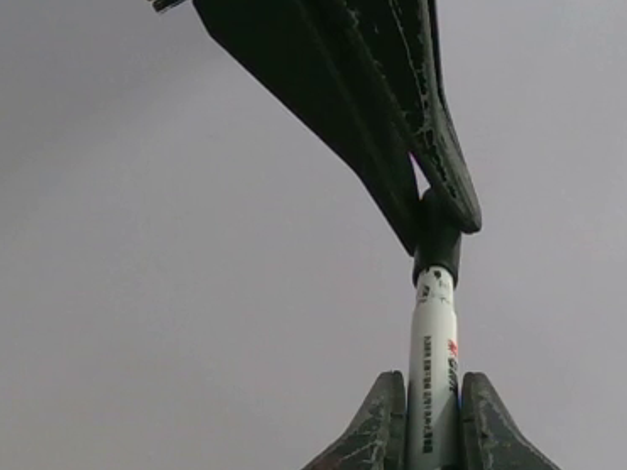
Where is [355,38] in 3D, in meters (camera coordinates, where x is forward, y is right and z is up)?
(0.169, 0.010, 0.044)

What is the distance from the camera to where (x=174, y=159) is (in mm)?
729

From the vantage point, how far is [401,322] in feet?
2.270

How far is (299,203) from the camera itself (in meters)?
0.716

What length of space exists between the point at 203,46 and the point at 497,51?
0.934ft

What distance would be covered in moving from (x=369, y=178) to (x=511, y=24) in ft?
1.977

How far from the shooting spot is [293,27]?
0.562ft

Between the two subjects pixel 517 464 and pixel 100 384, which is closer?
pixel 517 464

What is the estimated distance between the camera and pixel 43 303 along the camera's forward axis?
712mm

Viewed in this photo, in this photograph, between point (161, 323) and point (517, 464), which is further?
point (161, 323)

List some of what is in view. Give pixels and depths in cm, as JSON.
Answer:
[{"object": "white barrel", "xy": [431, 354], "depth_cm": 13.8}]

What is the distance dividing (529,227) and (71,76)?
0.454m

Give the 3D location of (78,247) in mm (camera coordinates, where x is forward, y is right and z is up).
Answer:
(719, -208, -13)

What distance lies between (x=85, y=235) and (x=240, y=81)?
0.203 m

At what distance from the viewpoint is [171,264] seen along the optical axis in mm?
713

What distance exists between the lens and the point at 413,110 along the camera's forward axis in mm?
174

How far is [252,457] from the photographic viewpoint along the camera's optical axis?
0.680 m

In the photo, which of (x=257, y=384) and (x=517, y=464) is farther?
(x=257, y=384)
